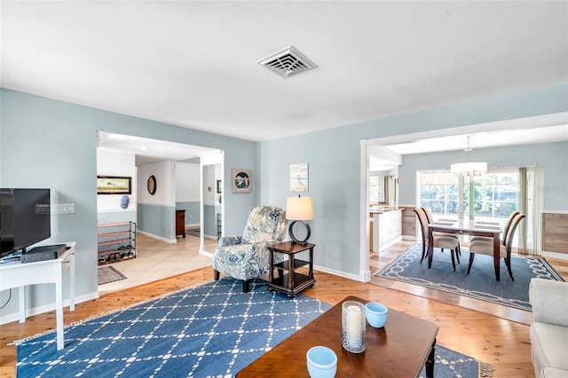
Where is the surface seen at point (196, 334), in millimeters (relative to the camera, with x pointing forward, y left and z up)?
(2271, 814, -1360)

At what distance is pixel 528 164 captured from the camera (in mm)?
5141

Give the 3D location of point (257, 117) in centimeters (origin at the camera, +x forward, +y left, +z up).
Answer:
(341, 37, 100)

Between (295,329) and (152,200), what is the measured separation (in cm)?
607

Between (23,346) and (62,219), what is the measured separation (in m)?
1.25

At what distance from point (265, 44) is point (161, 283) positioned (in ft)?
11.2

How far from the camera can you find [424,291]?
3254 millimetres

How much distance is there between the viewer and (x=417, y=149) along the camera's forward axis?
5.82 m

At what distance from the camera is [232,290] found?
10.6 feet

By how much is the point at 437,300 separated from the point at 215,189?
17.6ft

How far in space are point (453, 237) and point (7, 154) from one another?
6.30m

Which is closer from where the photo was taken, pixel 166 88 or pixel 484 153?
pixel 166 88

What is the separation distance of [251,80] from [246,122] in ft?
4.75

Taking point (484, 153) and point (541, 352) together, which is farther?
point (484, 153)

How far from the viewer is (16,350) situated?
2066 mm

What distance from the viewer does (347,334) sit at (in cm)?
140

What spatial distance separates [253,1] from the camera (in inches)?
51.3

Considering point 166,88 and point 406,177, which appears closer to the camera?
point 166,88

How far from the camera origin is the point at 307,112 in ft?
10.4

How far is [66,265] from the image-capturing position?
2.47 m

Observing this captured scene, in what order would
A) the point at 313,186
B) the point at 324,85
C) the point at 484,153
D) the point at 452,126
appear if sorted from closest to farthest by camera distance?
1. the point at 324,85
2. the point at 452,126
3. the point at 313,186
4. the point at 484,153

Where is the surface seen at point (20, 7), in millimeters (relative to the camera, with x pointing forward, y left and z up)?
(1360, 1468, 1013)

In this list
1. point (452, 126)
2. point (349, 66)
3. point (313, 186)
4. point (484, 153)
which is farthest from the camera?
point (484, 153)
